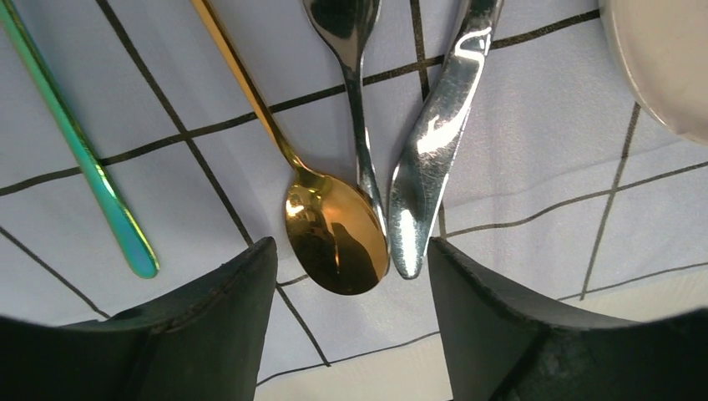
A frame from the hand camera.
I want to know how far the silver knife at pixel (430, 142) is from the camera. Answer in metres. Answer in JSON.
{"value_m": 0.133}
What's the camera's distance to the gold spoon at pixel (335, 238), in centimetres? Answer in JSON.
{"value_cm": 14.5}
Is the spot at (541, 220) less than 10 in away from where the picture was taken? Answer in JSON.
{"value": true}
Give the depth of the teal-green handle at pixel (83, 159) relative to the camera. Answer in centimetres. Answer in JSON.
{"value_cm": 11.9}
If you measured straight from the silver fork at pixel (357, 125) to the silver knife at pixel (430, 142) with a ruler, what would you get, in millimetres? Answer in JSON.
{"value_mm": 28}
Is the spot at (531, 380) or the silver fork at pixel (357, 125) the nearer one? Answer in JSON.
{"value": "spot at (531, 380)"}
